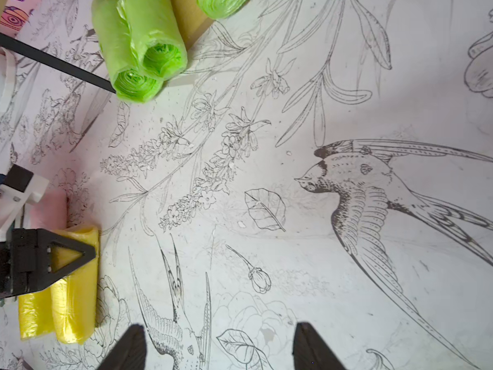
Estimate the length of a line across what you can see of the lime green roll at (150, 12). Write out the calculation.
True span ≈ 5.0 cm
Edge pixels: (126, 21), (171, 6)
Span in pixels = sqrt((171 - 126)^2 + (21 - 6)^2) = 47 px
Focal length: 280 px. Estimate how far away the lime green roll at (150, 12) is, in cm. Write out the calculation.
Depth = focal length * true span / span in pixels = 280 * 5.0 / 47 = 29.8 cm
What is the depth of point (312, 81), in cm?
23.7
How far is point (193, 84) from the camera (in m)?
0.320
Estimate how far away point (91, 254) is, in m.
0.379
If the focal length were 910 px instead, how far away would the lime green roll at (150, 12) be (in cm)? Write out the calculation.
Depth = focal length * true span / span in pixels = 910 * 5.0 / 47 = 96.8 cm
